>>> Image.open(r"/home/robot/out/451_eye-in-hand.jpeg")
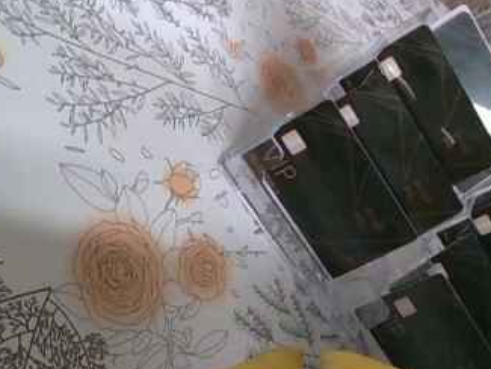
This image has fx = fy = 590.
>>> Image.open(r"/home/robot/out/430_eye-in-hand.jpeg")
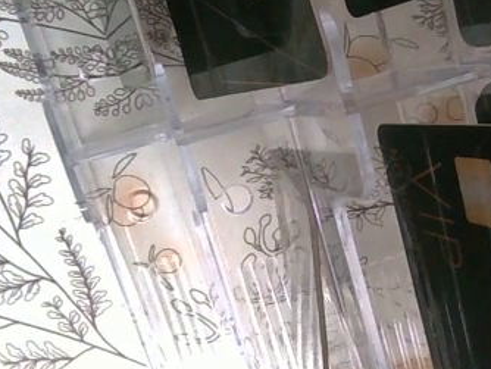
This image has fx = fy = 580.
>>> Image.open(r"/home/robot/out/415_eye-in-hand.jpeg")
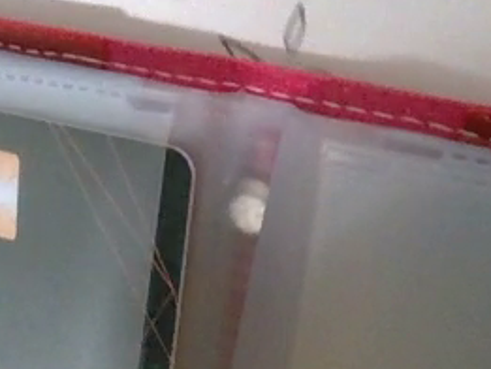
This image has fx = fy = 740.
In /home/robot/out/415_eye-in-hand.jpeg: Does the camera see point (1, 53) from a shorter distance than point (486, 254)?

No

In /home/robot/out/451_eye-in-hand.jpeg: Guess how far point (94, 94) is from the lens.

The camera is 243 mm from point (94, 94).

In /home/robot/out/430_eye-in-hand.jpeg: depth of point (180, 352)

Around 160 mm.

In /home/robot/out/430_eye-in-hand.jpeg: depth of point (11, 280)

Point (11, 280) sits about 154 mm away.

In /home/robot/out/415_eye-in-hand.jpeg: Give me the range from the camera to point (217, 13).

Point (217, 13) sits about 86 mm away.

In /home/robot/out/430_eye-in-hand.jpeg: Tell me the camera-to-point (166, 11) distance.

Maybe 143 mm.

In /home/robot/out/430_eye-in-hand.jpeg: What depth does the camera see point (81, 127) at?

I'd estimate 148 mm.

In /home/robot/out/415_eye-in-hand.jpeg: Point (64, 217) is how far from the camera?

Estimated at 99 mm.

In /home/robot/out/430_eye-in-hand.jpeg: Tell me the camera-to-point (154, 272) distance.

Roughly 156 mm.

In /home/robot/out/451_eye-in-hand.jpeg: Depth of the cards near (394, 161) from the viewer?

The cards near (394, 161) sits about 294 mm away.

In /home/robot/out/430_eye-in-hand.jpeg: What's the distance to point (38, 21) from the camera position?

The depth is 143 mm.

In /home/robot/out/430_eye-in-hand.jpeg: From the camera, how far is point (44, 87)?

About 146 mm.

